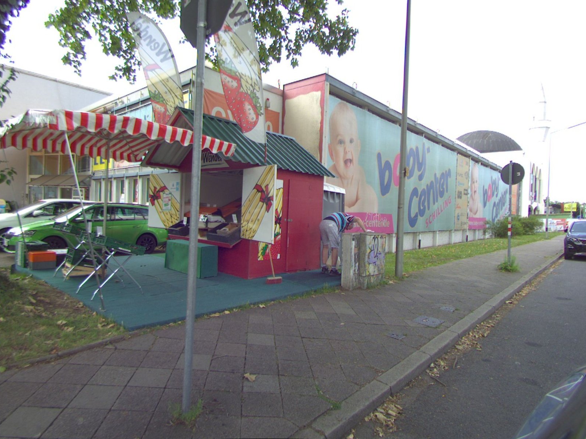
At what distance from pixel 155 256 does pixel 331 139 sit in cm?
971

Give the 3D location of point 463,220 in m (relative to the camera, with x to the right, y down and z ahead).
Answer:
(14.14, 0.08, 31.45)

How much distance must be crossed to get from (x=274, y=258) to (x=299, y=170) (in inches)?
70.1

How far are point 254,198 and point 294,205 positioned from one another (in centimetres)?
131

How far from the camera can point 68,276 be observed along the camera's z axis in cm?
593

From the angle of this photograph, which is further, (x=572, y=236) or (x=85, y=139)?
(x=572, y=236)

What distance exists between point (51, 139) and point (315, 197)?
17.5ft

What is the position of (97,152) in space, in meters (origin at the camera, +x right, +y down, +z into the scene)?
(-4.01, -1.32, 7.17)

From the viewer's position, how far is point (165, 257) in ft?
23.7

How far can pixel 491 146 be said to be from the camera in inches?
2559

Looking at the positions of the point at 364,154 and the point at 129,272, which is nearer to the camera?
the point at 129,272

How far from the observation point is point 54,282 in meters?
5.49

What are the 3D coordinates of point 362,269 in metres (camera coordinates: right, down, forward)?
(1.28, 0.89, 6.92)

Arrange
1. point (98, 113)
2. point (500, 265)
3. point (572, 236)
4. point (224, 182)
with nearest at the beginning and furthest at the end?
point (98, 113), point (224, 182), point (500, 265), point (572, 236)

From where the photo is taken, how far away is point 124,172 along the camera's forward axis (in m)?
16.0

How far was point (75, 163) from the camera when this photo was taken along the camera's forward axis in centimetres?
376

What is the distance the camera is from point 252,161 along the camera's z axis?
21.0 feet

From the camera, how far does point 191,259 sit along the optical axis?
659 cm

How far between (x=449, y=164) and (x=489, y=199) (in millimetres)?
12970

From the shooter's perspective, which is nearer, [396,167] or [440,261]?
[440,261]

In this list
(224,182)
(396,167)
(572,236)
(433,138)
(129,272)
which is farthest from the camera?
(433,138)

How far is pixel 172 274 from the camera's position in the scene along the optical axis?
6.60 m

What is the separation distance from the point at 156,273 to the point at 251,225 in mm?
2025
